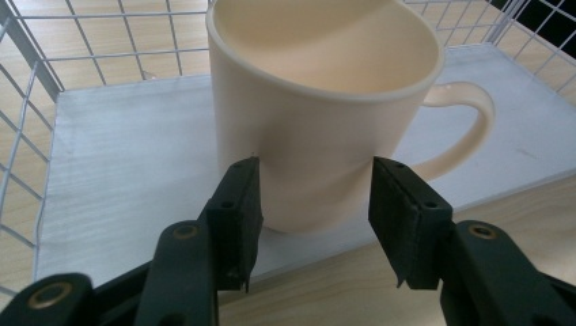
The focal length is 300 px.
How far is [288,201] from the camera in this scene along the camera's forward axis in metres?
0.114

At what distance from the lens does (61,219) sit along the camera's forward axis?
0.141 meters

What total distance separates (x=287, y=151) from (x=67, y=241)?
0.119 meters

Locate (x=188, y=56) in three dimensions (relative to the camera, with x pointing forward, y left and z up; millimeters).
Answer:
(251, 85, 91)

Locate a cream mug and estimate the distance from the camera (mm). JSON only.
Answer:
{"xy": [319, 122], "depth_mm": 79}

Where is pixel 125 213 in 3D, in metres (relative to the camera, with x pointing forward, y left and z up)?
(0.147, 0.081, -0.025)

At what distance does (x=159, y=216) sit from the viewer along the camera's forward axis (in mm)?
148

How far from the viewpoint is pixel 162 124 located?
0.607 feet

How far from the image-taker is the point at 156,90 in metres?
0.202

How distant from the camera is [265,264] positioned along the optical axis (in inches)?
5.52

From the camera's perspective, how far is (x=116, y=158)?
16.6cm

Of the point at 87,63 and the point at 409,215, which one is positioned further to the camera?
the point at 87,63

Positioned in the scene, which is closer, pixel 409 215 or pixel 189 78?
pixel 409 215

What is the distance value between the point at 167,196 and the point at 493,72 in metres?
0.306

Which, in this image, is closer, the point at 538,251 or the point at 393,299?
the point at 393,299

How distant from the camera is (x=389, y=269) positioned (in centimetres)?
16.3

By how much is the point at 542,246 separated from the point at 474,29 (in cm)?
27.7

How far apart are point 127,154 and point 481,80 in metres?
0.295
